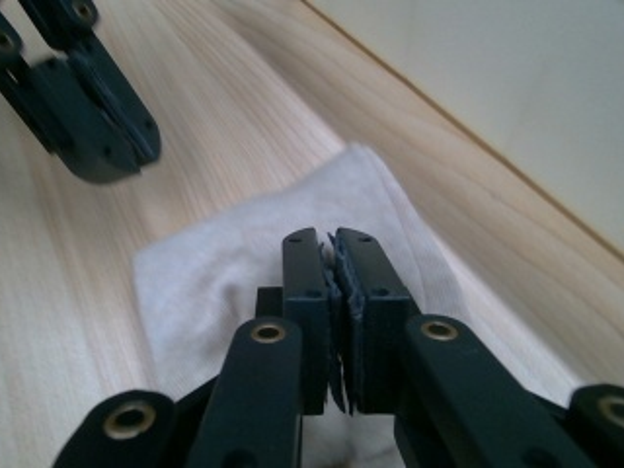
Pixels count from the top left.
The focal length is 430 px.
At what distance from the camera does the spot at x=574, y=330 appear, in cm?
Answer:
I'd say 13.4 centimeters.
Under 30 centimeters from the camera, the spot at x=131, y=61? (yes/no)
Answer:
Yes.
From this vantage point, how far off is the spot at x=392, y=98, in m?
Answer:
Roughly 0.190 meters from the viewpoint.
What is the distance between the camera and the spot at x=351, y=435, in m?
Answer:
I'd say 0.097 meters.
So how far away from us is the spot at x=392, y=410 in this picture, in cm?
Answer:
The spot at x=392, y=410 sits about 7.2 centimeters away.
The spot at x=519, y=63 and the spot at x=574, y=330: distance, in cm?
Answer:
Roughly 8.5 centimeters.
